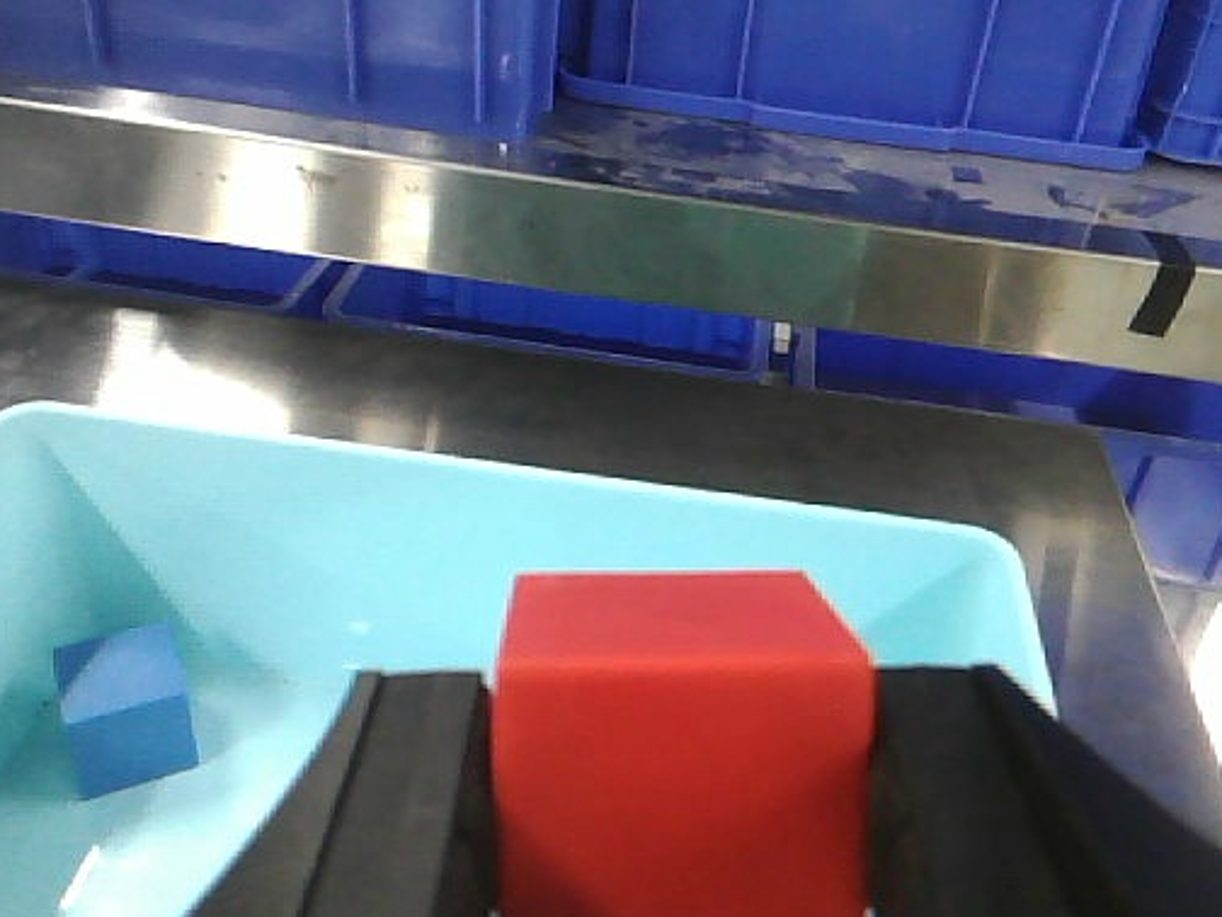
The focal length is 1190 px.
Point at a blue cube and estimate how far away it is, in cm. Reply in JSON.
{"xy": [129, 709], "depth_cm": 35.9}
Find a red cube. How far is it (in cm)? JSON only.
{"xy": [677, 779], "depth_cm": 10.1}
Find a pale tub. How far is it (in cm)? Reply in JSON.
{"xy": [406, 525], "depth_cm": 38.1}
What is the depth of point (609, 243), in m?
0.57
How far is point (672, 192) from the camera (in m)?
0.56
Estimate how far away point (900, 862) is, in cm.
8.9
